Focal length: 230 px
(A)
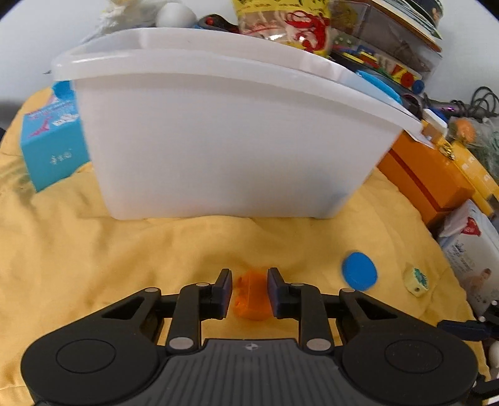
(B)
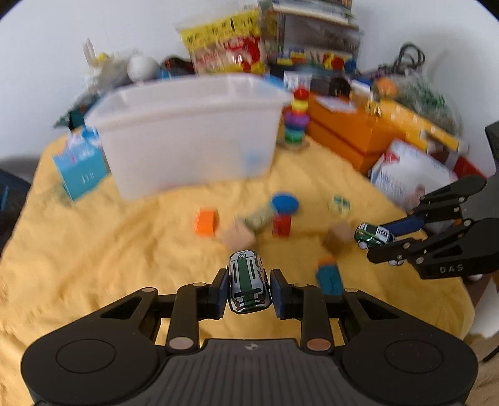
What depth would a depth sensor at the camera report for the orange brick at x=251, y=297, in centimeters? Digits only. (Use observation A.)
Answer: 15.0
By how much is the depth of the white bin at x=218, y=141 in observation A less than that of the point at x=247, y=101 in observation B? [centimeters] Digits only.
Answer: 11.4
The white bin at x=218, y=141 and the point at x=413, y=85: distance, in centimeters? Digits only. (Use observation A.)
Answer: 61.7
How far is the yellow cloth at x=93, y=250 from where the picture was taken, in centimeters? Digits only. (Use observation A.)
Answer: 14.7
